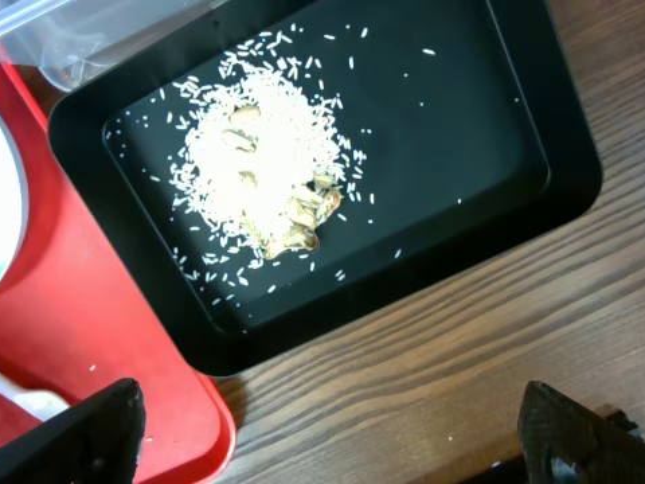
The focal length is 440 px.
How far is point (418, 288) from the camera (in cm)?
25.9
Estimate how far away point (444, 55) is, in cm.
25.9
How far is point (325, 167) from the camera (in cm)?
27.2
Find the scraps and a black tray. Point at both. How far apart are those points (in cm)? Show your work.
Scraps: at (262, 175), depth ~ 27.0 cm
Black tray: at (511, 160), depth ~ 27.5 cm
Offset across the image ~ 15.6 cm
Depth offset = 27.5 - 27.0 = 0.5 cm
Total distance = sqrt(offset across the image**2 + depth offset**2) = sqrt(15.6**2 + 0.5**2) = 15.6 cm
